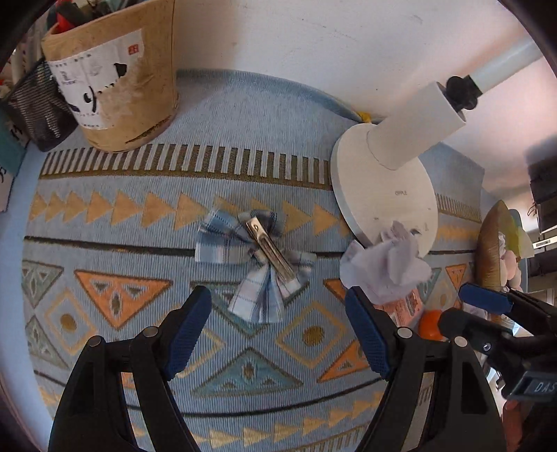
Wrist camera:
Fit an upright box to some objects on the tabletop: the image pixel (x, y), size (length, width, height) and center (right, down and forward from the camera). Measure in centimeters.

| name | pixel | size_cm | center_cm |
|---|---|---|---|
| plaid bow hair clip | [273, 276] | [8.0, 6.4, 1.7] | [-1.7, 2.2, 14.0] |

